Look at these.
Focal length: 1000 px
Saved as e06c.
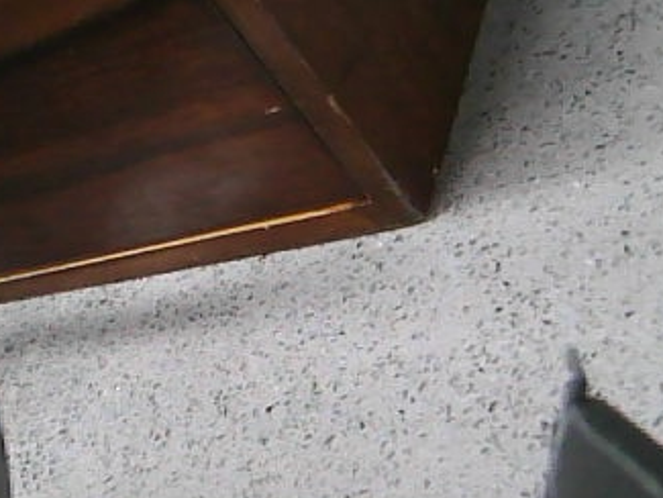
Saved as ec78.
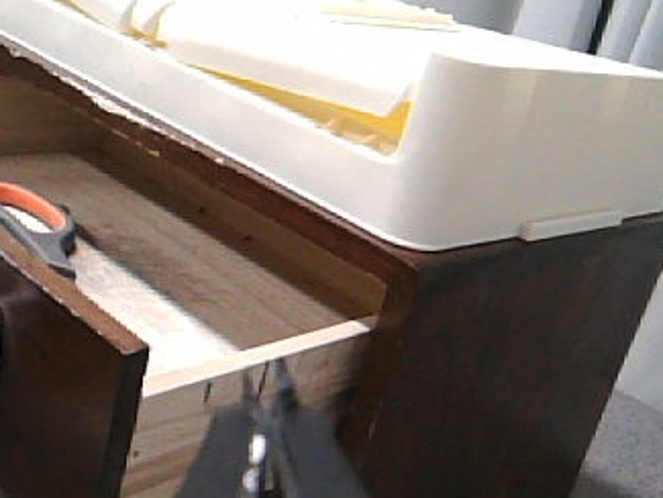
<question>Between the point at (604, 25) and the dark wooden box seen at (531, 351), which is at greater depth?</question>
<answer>The point at (604, 25).</answer>
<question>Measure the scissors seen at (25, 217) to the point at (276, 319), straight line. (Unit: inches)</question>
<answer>5.3 inches.</answer>
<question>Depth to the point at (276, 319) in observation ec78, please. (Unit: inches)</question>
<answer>19.3 inches.</answer>
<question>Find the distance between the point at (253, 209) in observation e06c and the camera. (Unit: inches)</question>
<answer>13.1 inches.</answer>
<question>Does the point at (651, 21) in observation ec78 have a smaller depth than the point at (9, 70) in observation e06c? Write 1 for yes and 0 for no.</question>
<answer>0</answer>
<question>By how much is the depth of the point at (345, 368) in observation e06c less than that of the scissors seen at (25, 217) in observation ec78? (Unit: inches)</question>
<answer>7.7 inches.</answer>
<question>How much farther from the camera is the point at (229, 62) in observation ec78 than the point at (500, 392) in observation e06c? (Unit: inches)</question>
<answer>6.2 inches.</answer>
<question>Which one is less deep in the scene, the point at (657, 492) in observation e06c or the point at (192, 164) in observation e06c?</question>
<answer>The point at (657, 492) in observation e06c.</answer>
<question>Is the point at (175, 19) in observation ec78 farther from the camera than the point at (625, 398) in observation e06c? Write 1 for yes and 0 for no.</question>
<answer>1</answer>
